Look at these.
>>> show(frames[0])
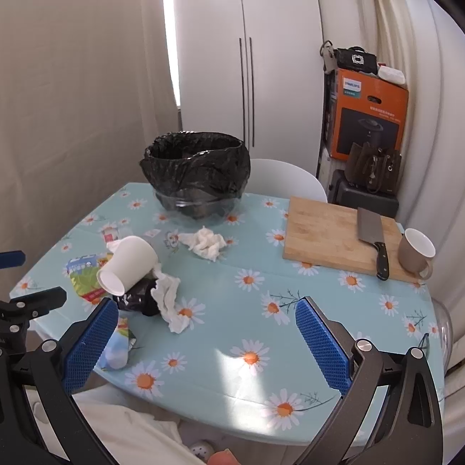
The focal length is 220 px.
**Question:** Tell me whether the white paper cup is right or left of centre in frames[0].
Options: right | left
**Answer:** left

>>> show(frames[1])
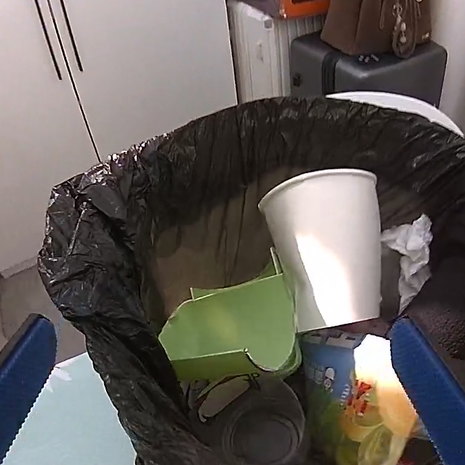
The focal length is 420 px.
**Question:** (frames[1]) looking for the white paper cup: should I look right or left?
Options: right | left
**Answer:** right

